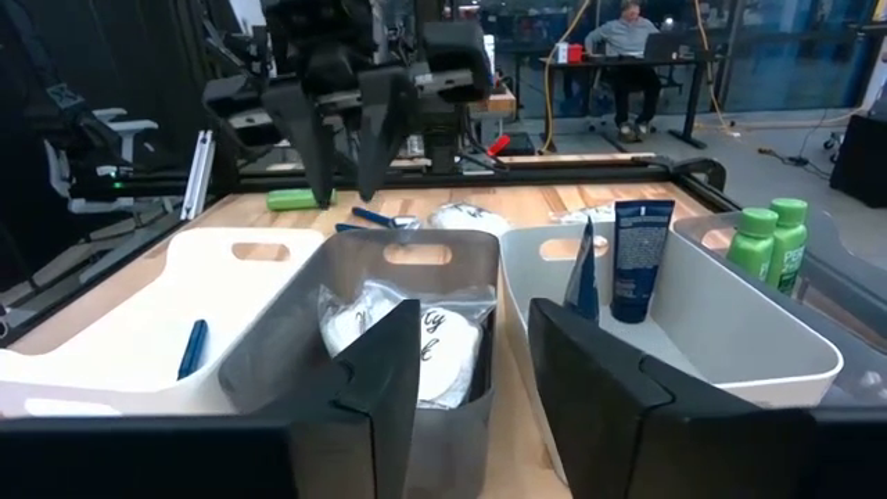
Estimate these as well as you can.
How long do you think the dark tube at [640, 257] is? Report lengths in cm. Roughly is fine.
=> About 10 cm
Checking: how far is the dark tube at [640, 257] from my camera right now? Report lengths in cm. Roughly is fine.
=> About 36 cm
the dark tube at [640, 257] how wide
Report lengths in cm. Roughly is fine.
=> About 4 cm
